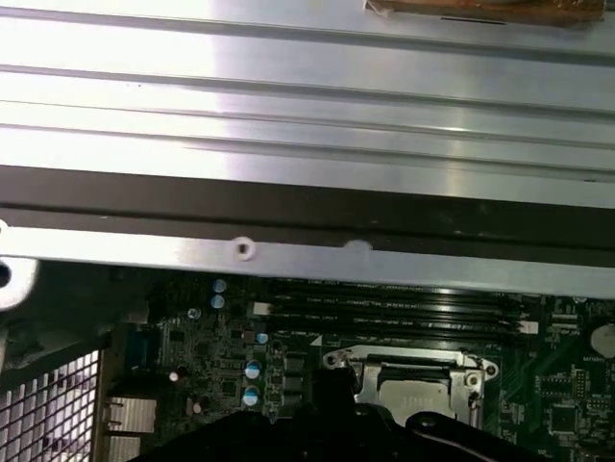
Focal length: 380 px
[request] How far back from the lens is the cpu located at (414, 396), in mm? Format: JSON
[reply] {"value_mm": 213}
[request] How far back from the lens is the surface at (228, 143), in mm? Format: JSON
[reply] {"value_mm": 252}
[request] How far back from the lens is the surface at (293, 247), in mm? Format: JSON
[reply] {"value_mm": 76}
